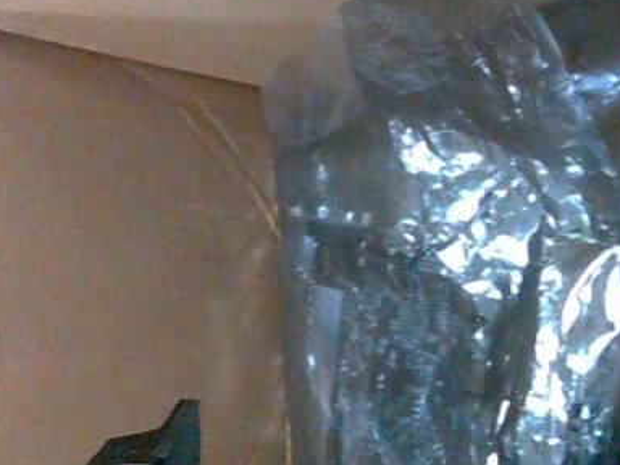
### Please compute the straight-line distance between the spot at (78, 246) and the spot at (118, 406). (Unit: m)
Roughly 0.056 m.

### Find the distance between the spot at (4, 210) and the camera. (Unit: m)
Roughly 0.199 m.

### I'd like to know which is nearer the camera: the spot at (78, 223) or the spot at (205, 385).
The spot at (78, 223).

### Say the depth of the spot at (78, 246). (Unit: m)
Roughly 0.215 m.

### Camera-to-spot at (94, 41) range, in m?
Roughly 0.206 m.

### Please give distance of the spot at (94, 41) from the spot at (205, 385). (Unit: m)
Roughly 0.130 m.

### how far away is the spot at (78, 223) from the spot at (4, 210)
(Unit: m)
Roughly 0.023 m.

### What's the camera depth reading for the spot at (118, 406), in m?
Roughly 0.225 m.

